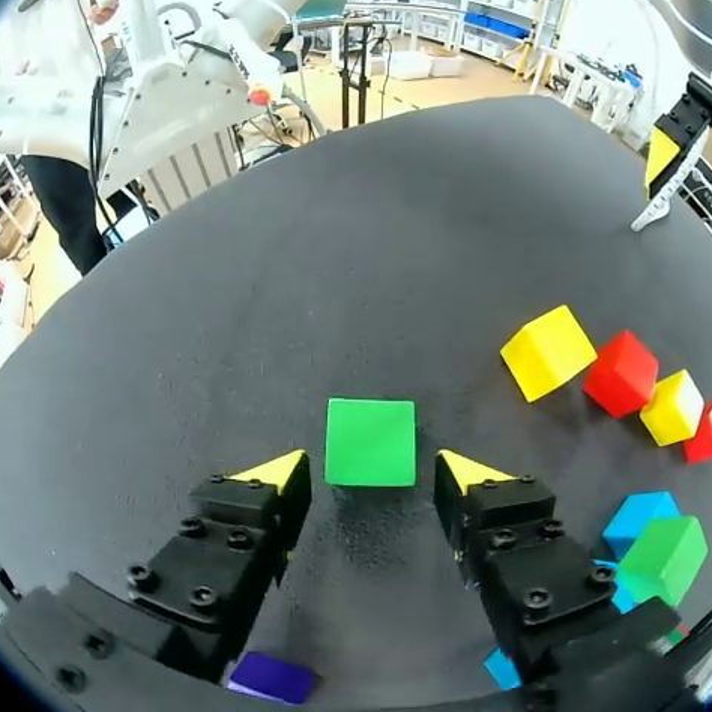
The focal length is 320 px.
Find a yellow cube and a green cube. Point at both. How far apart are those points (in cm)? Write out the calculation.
Yellow cube: pixel (549, 352), depth ≈ 12.0 cm
Green cube: pixel (371, 437), depth ≈ 10.1 cm
Offset across the image ≈ 7.8 cm
Depth offset = 12.0 - 10.1 = 1.9 cm
Straight-line distance = √(offset across the image² + depth offset²) = √(7.8² + 1.9²) = 8.0 cm
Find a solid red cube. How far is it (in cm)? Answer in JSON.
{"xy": [622, 377], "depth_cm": 12.1}
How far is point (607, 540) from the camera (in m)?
0.108
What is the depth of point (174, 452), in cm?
11.7
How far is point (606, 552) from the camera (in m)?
0.107
